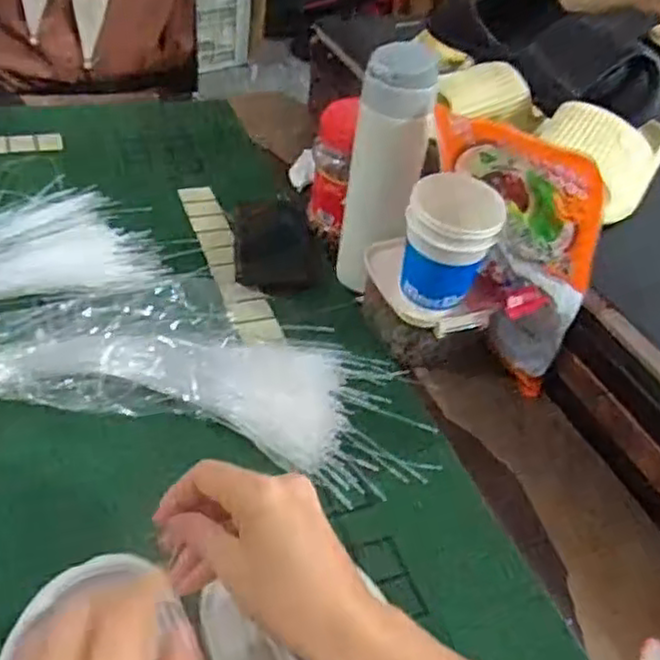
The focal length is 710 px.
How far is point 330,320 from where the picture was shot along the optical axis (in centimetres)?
66.1

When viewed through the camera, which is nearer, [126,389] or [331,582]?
[331,582]

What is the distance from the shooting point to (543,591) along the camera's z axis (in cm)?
46.2

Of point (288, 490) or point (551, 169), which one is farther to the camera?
point (551, 169)

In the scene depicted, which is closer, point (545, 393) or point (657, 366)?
point (657, 366)

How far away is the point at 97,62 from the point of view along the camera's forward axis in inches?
40.70

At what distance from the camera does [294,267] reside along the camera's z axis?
72.3 cm

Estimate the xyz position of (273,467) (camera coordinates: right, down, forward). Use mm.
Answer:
(-41, 100, 517)

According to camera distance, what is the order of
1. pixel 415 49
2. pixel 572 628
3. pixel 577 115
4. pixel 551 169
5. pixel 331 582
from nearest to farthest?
pixel 331 582
pixel 572 628
pixel 551 169
pixel 415 49
pixel 577 115

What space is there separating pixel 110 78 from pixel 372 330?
0.678 m

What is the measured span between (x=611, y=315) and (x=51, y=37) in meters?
0.861

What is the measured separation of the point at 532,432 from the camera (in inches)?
23.39

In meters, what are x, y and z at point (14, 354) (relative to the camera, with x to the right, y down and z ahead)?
(-0.236, 0.018, 0.530)

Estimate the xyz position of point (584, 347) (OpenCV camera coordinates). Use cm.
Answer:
(20.8, 1.4, 58.0)

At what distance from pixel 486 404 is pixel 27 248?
444 millimetres

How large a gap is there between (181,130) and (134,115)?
0.262 ft

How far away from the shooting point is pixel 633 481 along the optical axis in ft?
1.819

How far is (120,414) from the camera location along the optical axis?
0.534 m

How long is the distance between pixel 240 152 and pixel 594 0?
1.871ft

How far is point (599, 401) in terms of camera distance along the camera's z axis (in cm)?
57.3

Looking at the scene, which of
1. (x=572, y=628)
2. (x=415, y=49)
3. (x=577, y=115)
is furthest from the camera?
(x=577, y=115)

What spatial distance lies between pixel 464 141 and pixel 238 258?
10.39 inches

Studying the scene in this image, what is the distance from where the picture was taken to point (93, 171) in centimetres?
83.9
